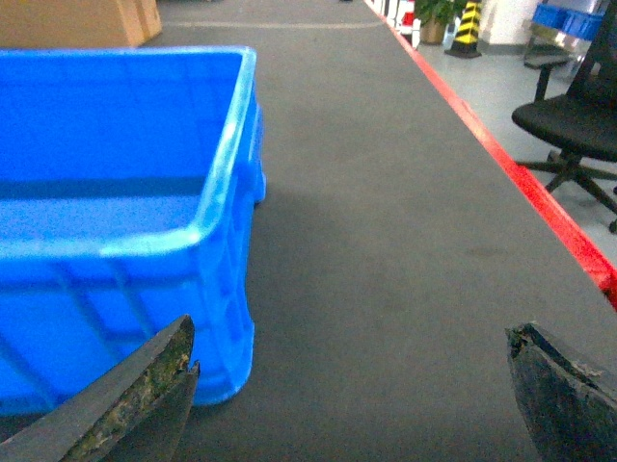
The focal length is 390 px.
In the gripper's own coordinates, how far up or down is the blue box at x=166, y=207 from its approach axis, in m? down by 0.130
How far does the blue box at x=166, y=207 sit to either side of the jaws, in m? left by 0.195
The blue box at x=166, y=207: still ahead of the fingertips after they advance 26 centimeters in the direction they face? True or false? True
